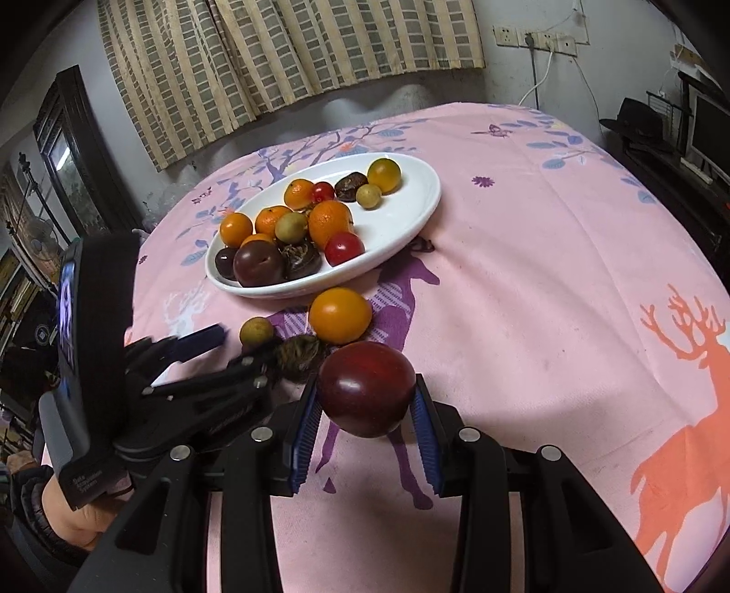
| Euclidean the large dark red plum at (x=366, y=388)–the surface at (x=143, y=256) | 0.589 meters |
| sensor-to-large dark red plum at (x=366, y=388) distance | 0.098 meters |
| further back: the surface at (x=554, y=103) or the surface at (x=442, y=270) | the surface at (x=554, y=103) |
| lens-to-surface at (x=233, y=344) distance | 0.215 meters |
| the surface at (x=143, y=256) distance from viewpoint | 0.437 meters |
